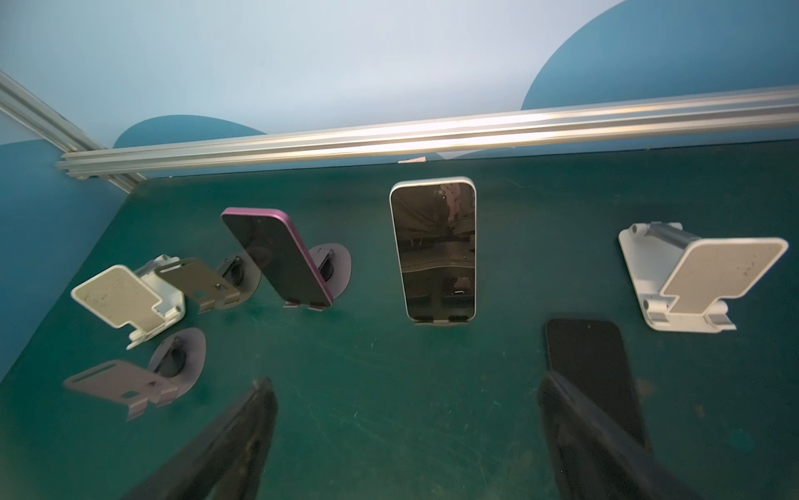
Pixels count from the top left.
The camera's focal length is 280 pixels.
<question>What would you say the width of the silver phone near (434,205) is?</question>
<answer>7 centimeters</answer>
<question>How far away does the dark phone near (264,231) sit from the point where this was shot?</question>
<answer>27 centimeters</answer>
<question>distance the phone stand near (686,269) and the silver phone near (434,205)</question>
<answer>23 centimeters</answer>
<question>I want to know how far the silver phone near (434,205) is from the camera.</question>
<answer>23 centimeters</answer>
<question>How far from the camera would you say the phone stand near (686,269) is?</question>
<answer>25 centimeters</answer>
